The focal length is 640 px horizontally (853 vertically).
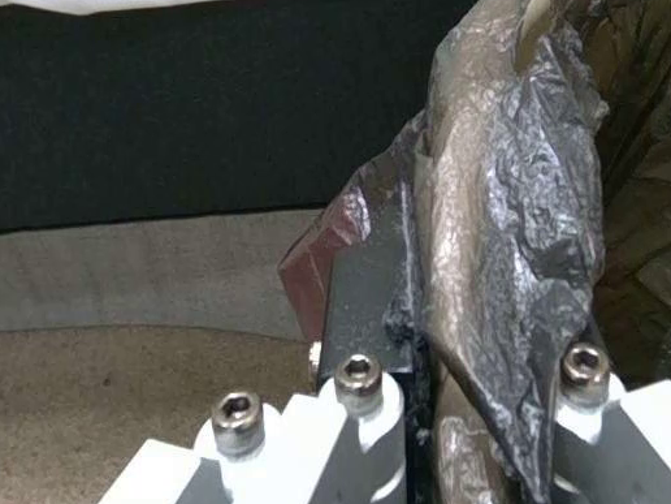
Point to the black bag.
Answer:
(601, 229)

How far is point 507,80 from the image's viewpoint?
12.8cm

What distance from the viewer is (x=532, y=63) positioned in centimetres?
13.1

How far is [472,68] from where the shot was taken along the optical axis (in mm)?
130

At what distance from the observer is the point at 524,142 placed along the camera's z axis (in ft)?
0.39

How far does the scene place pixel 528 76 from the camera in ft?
0.42

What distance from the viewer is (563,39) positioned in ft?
0.44
